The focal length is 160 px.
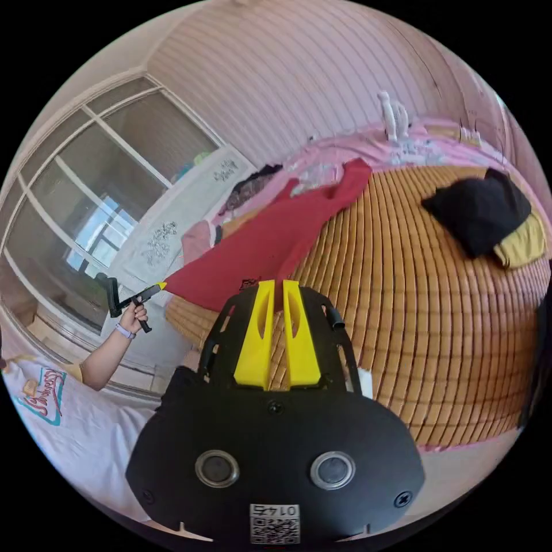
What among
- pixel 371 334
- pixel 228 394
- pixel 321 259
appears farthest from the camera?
pixel 321 259

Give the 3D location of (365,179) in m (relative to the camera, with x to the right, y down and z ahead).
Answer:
(0.341, -0.390, 0.495)

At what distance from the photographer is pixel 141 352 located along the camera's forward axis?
1070mm

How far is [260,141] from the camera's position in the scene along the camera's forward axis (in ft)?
4.727

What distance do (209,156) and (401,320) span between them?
80.69 inches

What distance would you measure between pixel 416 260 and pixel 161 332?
168.0 cm

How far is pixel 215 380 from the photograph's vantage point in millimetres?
56

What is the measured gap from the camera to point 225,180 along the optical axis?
148.4 centimetres

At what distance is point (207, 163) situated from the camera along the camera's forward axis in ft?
4.439

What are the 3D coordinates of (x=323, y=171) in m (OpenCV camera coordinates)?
(0.254, -0.601, 0.750)

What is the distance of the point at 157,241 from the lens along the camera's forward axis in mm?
1074

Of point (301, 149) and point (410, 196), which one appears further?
point (301, 149)

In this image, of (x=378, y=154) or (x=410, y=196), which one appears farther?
(x=378, y=154)

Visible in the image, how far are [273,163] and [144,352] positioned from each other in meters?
2.305

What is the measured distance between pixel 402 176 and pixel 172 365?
2088 millimetres

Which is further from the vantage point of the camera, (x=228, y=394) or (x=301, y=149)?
(x=301, y=149)

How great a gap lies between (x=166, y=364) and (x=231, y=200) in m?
1.663

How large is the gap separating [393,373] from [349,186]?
1.905ft

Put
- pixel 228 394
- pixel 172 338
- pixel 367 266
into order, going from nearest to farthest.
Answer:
pixel 228 394 → pixel 367 266 → pixel 172 338

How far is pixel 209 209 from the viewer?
137.7 cm

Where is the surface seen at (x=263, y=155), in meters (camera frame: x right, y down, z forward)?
(-0.170, -1.507, 1.598)

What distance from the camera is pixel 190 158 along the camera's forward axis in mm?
1349

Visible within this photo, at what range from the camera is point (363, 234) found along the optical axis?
39.3 cm
